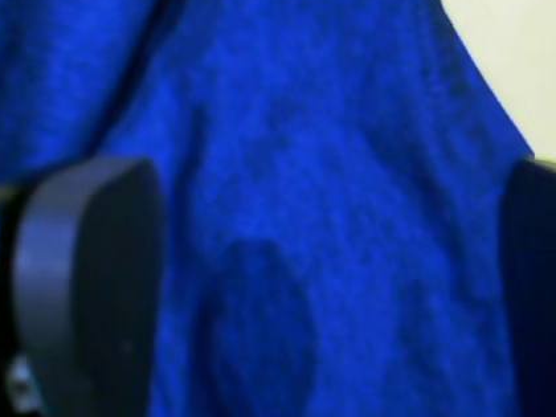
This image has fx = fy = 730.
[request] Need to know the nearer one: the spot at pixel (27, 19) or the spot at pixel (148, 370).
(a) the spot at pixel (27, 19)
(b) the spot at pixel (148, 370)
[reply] b
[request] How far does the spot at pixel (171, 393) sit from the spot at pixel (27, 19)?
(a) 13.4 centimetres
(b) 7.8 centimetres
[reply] b
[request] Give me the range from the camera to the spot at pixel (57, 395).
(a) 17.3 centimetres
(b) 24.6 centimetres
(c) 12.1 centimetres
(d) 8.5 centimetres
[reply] d
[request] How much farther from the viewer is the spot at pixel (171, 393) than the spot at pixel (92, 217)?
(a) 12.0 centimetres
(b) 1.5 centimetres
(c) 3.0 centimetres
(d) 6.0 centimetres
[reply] d
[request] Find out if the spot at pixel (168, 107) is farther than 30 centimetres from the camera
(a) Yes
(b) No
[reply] b
